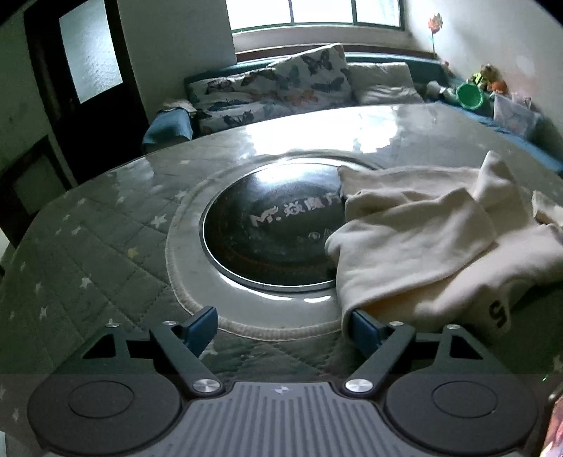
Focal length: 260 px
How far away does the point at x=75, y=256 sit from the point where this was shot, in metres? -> About 0.301 m.
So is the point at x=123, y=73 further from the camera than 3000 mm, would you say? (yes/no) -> No.
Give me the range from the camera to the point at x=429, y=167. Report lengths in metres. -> About 0.341 m.
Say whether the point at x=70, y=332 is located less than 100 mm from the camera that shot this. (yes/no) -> No.
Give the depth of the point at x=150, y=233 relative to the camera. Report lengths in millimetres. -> About 310 mm.
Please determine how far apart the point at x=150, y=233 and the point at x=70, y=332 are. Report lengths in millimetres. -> About 165 mm.
